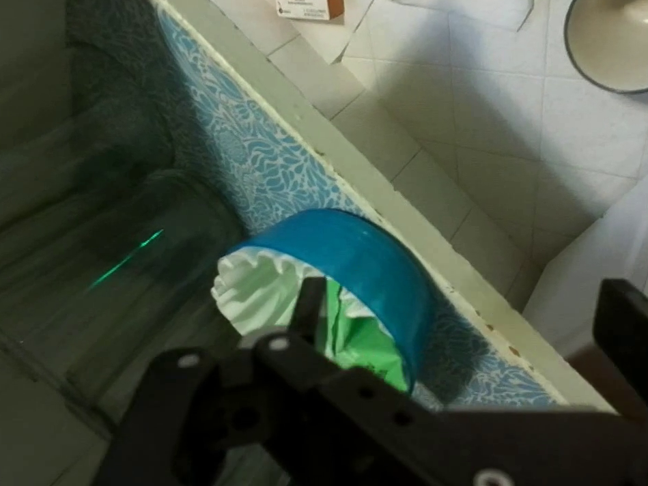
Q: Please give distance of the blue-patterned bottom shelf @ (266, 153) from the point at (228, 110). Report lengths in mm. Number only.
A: 29
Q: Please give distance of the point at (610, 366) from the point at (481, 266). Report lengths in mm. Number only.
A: 322
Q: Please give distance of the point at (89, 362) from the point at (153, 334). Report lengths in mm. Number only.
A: 38
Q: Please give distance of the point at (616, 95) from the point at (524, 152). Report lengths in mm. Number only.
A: 126
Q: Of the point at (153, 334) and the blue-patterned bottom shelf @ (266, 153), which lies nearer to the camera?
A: blue-patterned bottom shelf @ (266, 153)
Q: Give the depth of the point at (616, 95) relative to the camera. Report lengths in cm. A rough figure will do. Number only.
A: 49
